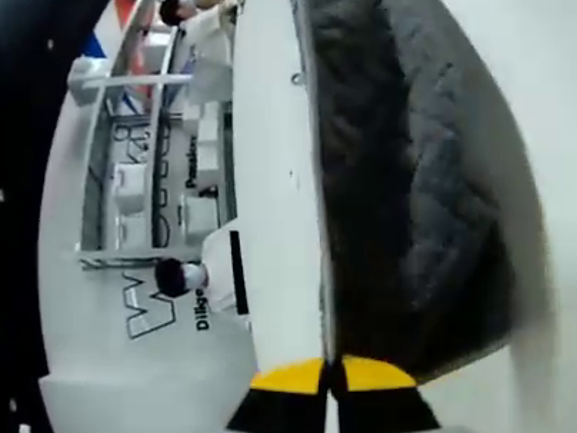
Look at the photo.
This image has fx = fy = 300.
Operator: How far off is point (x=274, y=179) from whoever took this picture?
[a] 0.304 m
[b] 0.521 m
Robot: b
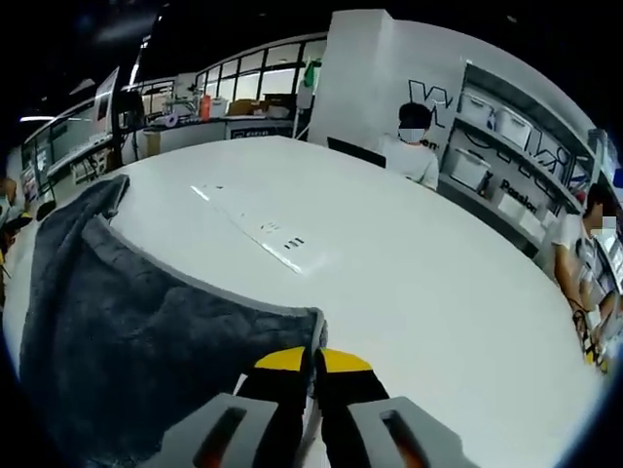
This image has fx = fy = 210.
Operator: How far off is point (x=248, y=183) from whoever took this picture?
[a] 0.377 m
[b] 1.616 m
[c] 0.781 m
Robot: a
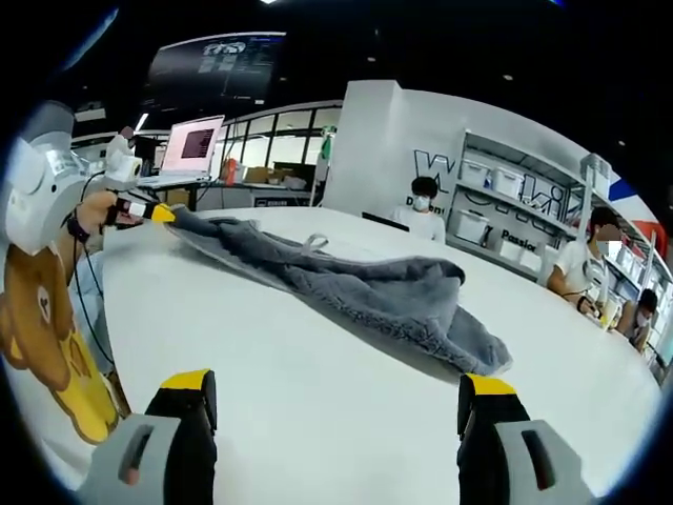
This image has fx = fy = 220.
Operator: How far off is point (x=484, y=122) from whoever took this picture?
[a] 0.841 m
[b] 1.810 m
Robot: b
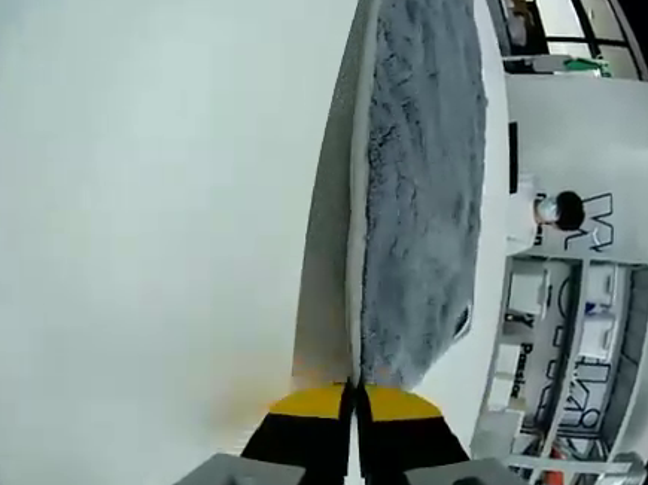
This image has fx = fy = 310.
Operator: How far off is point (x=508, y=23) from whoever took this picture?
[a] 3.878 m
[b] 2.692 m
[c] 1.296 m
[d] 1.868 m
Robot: d
